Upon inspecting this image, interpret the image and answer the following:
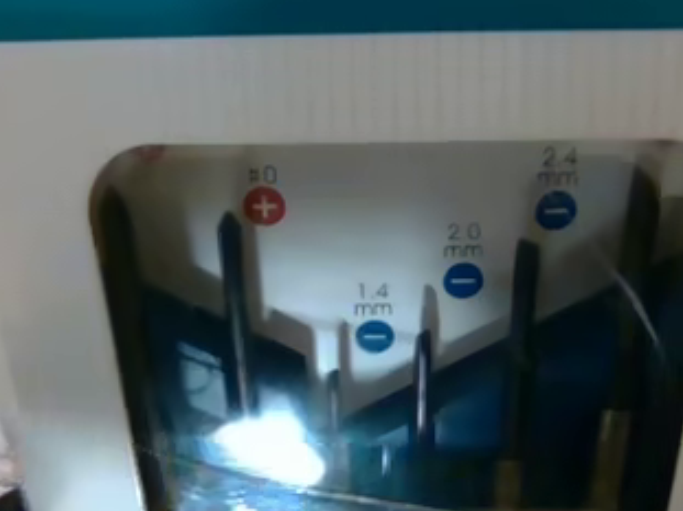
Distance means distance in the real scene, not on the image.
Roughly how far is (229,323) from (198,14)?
0.107 ft

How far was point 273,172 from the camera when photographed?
6.8cm

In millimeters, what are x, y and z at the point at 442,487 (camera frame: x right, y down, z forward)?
(11, 24, 73)

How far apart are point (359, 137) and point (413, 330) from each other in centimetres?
2.8

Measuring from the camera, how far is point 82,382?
0.06m

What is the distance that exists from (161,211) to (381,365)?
27 mm

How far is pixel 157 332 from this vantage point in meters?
0.07

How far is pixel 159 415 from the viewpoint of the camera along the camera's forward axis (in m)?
0.07

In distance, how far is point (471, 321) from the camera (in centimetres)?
7.3

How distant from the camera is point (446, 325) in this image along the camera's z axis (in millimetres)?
73

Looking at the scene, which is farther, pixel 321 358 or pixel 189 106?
pixel 321 358

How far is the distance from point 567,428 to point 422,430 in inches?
0.59

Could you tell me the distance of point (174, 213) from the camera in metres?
0.07

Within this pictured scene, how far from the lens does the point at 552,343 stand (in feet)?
0.24

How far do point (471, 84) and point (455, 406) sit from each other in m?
0.04

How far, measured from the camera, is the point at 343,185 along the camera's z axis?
0.224 feet

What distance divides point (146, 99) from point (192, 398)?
33 mm

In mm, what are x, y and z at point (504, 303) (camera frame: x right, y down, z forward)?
(17, 5, 72)

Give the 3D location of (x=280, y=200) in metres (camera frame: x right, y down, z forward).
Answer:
(-0.006, -0.005, 0.069)
